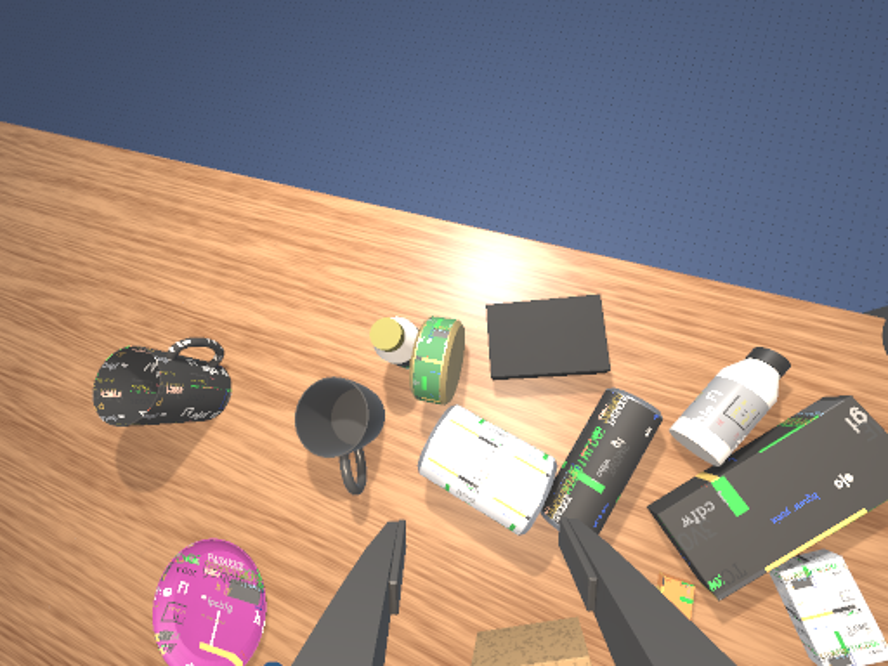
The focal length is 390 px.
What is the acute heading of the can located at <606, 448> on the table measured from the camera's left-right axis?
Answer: 58°
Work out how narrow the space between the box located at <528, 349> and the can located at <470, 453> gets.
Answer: 0.039 m
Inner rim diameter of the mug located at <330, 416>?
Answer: 0.073 m
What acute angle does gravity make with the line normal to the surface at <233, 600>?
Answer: 0°
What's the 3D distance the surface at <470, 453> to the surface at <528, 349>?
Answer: 0.117 m
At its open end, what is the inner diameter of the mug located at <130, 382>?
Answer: 0.077 m
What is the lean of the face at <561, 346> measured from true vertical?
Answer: 90°
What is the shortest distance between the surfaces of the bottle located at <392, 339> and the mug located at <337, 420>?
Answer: 0.035 m
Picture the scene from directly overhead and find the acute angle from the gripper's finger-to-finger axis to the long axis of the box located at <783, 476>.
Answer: 31°
